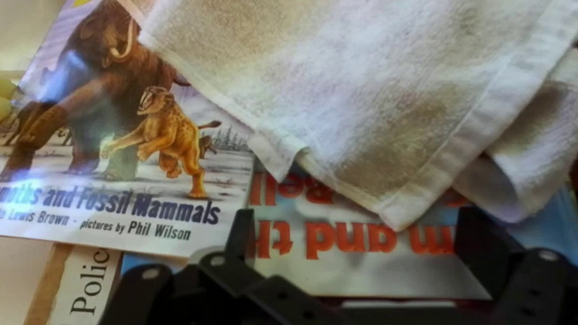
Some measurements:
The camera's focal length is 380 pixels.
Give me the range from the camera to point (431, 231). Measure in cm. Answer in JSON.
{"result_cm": 16.2}
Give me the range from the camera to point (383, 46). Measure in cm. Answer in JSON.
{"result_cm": 16.1}
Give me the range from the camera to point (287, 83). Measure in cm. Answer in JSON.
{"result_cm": 17.4}
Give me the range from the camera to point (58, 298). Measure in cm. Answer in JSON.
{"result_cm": 14.9}
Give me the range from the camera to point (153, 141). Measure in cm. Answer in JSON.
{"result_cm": 17.2}
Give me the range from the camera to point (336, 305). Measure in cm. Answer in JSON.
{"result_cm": 15.0}
